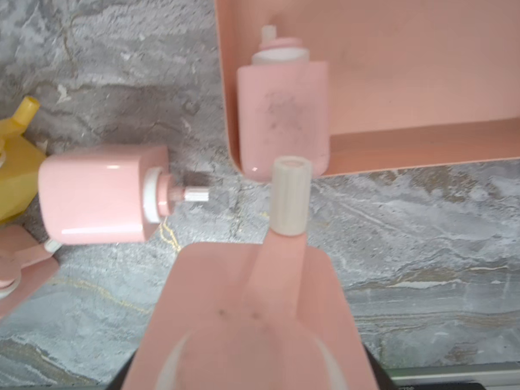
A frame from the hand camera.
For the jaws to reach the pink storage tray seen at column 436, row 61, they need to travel 15.1 cm right, 6.5 cm up and 19.5 cm forward.
